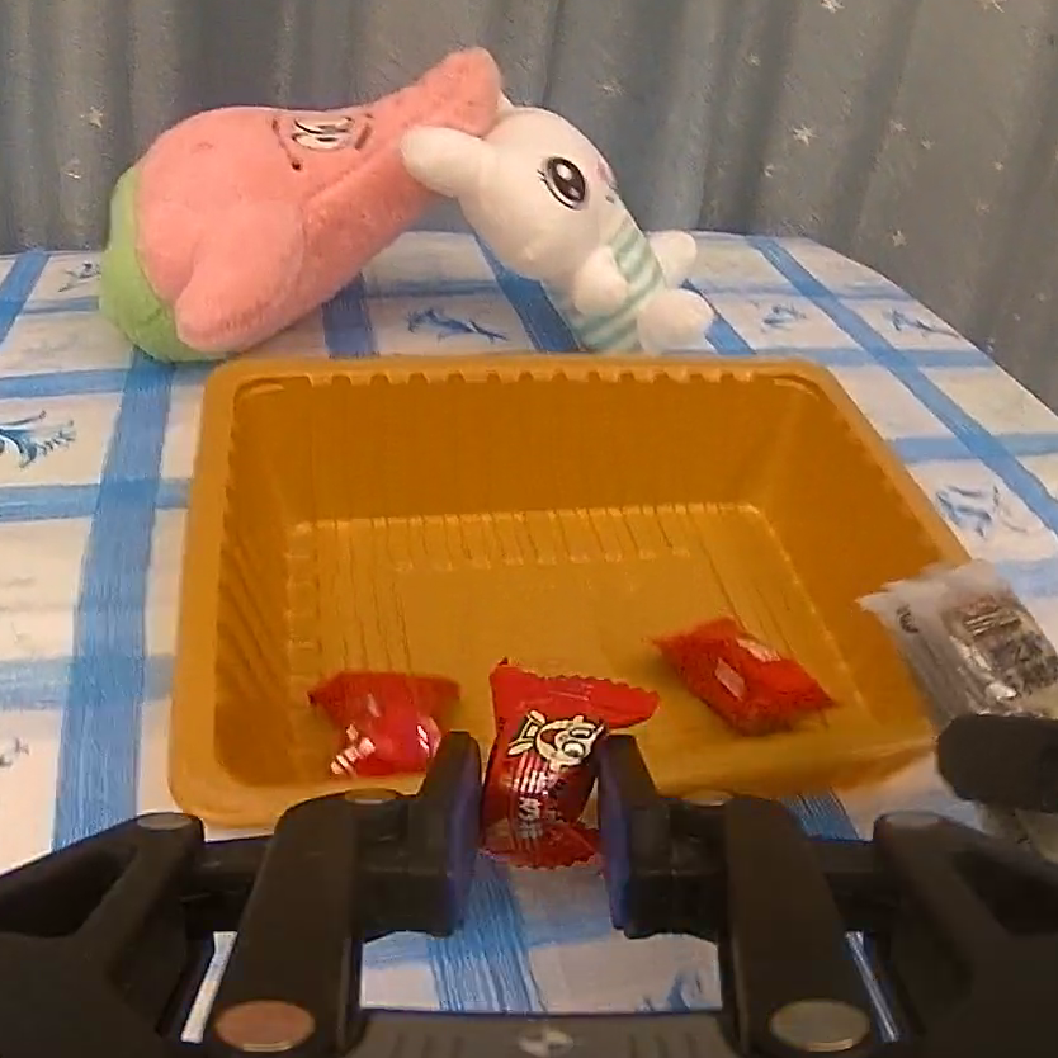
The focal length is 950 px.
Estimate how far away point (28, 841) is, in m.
0.257
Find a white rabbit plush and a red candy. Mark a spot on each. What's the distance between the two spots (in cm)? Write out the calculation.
White rabbit plush: at (537, 188), depth ≈ 45.6 cm
Red candy: at (551, 727), depth ≈ 15.2 cm
Gap across the image ≈ 20.2 cm
Depth gap = 45.6 − 15.2 = 30.4 cm
Total distance = √(gap across the image² + depth gap²) = √(20.2² + 30.4²) = 36.5 cm
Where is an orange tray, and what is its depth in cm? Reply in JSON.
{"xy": [402, 515], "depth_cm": 40.0}
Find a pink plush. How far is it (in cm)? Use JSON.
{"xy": [261, 211], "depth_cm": 43.9}
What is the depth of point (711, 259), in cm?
71.3
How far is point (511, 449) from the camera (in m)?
0.399
